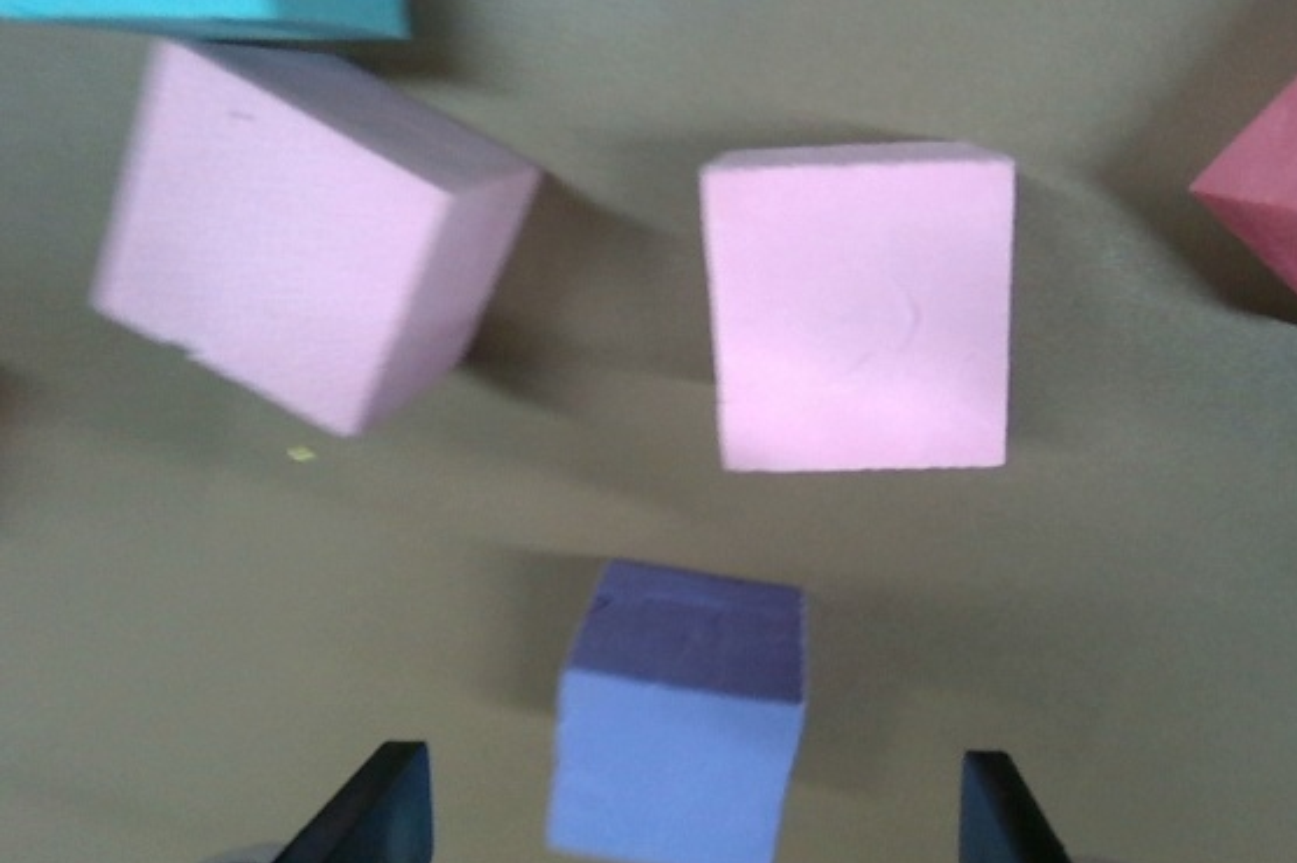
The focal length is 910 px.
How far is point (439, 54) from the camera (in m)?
0.225
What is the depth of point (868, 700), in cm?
28.5
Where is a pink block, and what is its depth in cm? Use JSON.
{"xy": [313, 229], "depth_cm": 17.9}
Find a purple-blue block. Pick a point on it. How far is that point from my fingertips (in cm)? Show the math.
Where the fingertips would meet: pixel (697, 797), depth ~ 16.4 cm
Purple-blue block: pixel (682, 684), depth ~ 22.1 cm
Ahead = object depth - fingertip depth = 22.1 - 16.4 = 5.7 cm
Right of the fingertips ~ -0.7 cm
Down from the fingertips ~ -0.6 cm
Total distance = sqrt(ahead**2 + right**2 + down**2) = sqrt(5.7**2 + (-0.7)**2 + (-0.6)**2) = 5.8 cm
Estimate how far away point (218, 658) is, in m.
0.296
